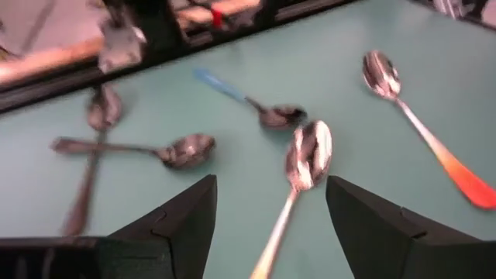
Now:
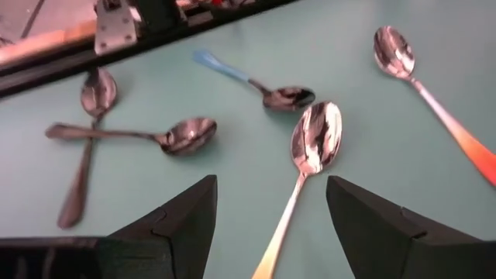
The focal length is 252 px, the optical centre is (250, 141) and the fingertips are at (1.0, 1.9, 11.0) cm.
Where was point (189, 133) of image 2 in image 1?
[189, 149]
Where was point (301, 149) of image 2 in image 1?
[293, 166]
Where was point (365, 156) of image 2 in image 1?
[353, 173]
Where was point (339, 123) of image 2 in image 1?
[329, 142]
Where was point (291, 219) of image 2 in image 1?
[285, 228]
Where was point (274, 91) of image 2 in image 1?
[270, 109]
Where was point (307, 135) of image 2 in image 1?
[299, 152]
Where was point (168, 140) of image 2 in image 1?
[169, 156]
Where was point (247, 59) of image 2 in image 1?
[244, 78]
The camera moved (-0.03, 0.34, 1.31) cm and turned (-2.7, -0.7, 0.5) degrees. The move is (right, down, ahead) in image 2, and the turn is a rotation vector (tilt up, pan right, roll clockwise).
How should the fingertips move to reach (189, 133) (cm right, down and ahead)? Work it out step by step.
In image 1: (189, 149)
Lens distortion: small
Without the rotation = (189, 149) rotated by (2.7, 0.7, -0.5) degrees = (192, 138)
Disparity in y = 138 - 133 = 5 px, too small to triangulate
Depth by eye ~ 19.5 cm
Right of the camera = (x - centre x) * depth / focal length = (189 - 250) * 19.5 / 252 = -4.7 cm
Down from the camera = (y - centre y) * depth / focal length = (133 - 141) * 19.5 / 252 = -0.6 cm
Offset = (right, down, depth) - fingertips = (-4.7, -0.6, 19.5) - (1.0, 1.9, 11.0) = (-5.7, -2.5, 8.5) cm
Between the fingers? no
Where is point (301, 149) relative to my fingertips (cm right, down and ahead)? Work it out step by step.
In image 1: (293, 166)
Lens distortion: small
Without the rotation = (293, 166) rotated by (2.7, 0.7, -0.5) degrees = (296, 154)
Disparity in x = 296 - 301 = -5 px, too small to triangulate
Depth by eye ~ 17.8 cm
Right of the camera = (x - centre x) * depth / focal length = (301 - 250) * 17.8 / 252 = 3.6 cm
Down from the camera = (y - centre y) * depth / focal length = (149 - 141) * 17.8 / 252 = 0.6 cm
Offset = (right, down, depth) - fingertips = (3.6, 0.6, 17.8) - (1.0, 1.9, 11.0) = (2.6, -1.3, 6.8) cm
Between the fingers? no
